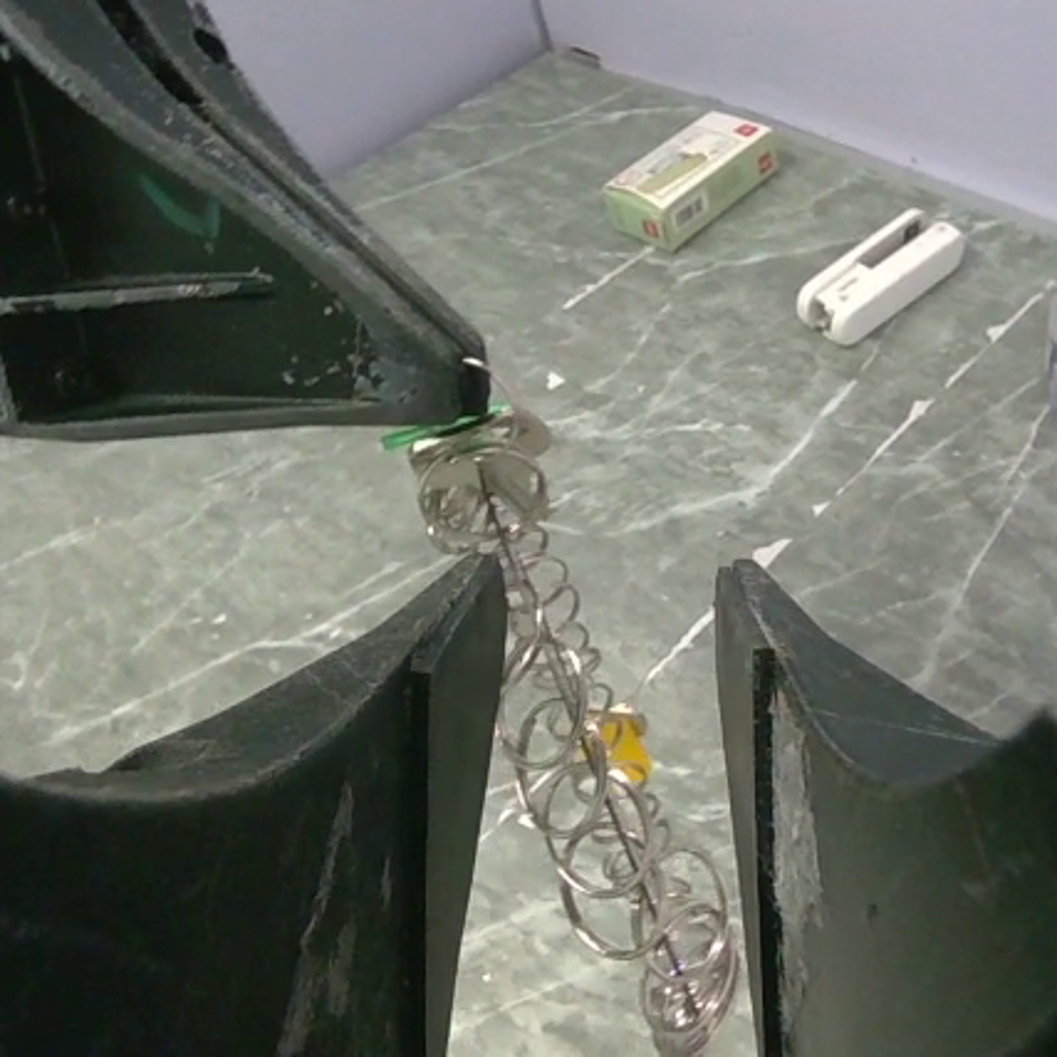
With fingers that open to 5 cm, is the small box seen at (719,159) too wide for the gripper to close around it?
Yes.
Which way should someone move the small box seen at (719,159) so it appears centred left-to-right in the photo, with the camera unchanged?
left
